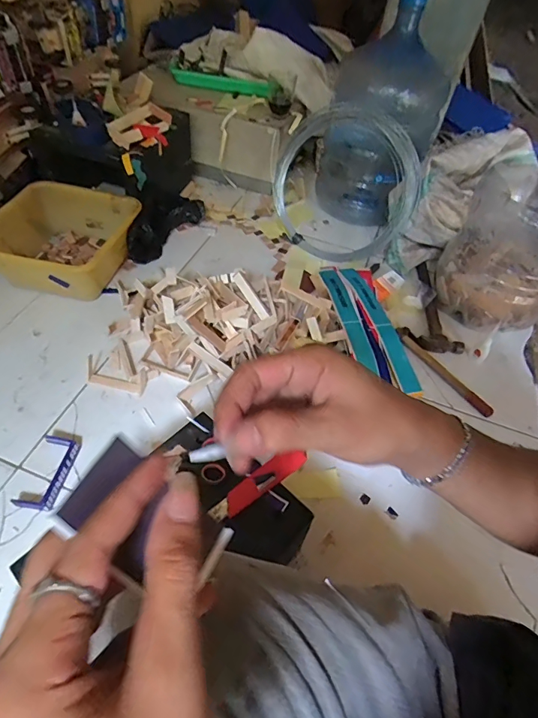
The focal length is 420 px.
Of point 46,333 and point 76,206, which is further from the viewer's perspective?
point 76,206

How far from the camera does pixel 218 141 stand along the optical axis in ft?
3.487

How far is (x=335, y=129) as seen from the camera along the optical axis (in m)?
0.968

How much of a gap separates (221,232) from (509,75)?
2.096 m

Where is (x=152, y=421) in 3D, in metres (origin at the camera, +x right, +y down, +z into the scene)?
(-0.198, 0.105, 0.715)

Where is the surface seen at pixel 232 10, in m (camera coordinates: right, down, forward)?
(-0.105, -1.010, 1.180)

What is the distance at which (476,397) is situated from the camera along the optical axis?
0.806m

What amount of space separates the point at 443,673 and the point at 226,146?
3.629 feet

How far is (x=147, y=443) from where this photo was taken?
2.264 feet

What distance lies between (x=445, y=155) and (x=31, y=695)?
3.563 ft

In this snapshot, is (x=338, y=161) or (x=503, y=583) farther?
(x=338, y=161)

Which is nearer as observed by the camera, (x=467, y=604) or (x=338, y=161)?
(x=467, y=604)

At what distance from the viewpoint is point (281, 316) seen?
0.805 m

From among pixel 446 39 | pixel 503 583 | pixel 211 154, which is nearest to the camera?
pixel 503 583

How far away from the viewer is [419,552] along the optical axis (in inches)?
25.34

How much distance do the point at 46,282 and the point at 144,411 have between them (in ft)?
1.141

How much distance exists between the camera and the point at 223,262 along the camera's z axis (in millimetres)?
993

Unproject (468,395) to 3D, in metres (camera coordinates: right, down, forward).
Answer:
(0.376, 0.067, 0.810)

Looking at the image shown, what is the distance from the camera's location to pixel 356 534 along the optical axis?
647 mm

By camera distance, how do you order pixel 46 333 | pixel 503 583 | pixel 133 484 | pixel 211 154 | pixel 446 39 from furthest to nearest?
1. pixel 211 154
2. pixel 446 39
3. pixel 46 333
4. pixel 503 583
5. pixel 133 484

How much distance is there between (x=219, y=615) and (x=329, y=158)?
1060mm

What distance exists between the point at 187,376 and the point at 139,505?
1.982ft

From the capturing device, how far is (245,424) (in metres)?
0.219
